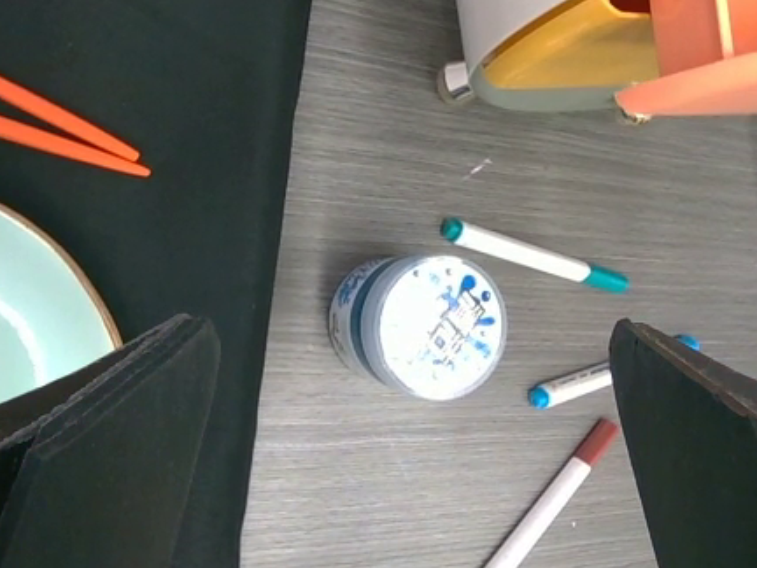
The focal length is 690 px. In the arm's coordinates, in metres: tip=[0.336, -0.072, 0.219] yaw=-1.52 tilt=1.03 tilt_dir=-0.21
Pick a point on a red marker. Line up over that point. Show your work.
Red marker: pixel (549, 507)
Spot straight below the gripper: (255, 327)
Offset right in the picture: about 0.166 m
Offset up in the picture: about -0.103 m
Picture right, in the arm's axes = (cos(yaw), sin(yaw)) = (cos(-1.52), sin(-1.52)) = (0.051, -0.999)
Picture up, in the arm's axes = (-sin(yaw), cos(yaw)) = (0.999, 0.051)
Move = offset right * picture right + offset up * picture up = 0.166 * (0.051, -0.999) + (-0.103) * (0.999, 0.051) = (-0.094, -0.171) m
Target = tip + move = (0.336, -0.072) + (-0.094, -0.171) = (0.242, -0.243) m
Distance to move = sqrt((-0.094)^2 + (-0.171)^2) = 0.195 m
Lined up to begin with (within 0.02 m)? 0.195 >= 0.02, so no
